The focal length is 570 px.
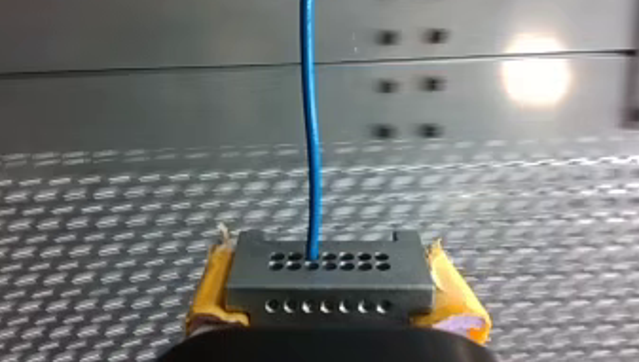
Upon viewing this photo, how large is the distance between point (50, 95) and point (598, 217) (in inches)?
14.79

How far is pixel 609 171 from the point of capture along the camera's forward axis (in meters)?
0.385

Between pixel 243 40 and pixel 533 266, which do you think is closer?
pixel 243 40

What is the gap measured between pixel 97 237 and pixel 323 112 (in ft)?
0.584

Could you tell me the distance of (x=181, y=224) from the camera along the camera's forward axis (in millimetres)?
393

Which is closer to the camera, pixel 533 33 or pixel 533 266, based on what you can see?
pixel 533 33

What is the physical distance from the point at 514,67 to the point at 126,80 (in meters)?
0.252

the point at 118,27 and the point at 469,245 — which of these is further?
the point at 469,245

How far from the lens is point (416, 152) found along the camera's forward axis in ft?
1.253

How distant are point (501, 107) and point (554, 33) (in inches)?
2.18

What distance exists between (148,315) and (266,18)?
222 mm

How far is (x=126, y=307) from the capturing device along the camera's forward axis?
1.333ft

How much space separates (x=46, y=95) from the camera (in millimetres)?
375

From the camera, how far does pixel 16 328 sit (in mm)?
409

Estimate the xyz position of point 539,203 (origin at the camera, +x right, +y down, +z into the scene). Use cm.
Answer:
(15.0, 1.6, 39.0)

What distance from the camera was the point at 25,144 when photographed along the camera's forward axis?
382 millimetres

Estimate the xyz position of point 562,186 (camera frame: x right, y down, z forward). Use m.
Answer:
(0.164, 0.004, 0.387)

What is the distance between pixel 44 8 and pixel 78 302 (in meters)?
0.199

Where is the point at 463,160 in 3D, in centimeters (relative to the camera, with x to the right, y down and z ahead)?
(9.7, -1.4, 38.3)

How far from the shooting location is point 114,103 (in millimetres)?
376

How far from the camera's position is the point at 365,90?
0.373 meters
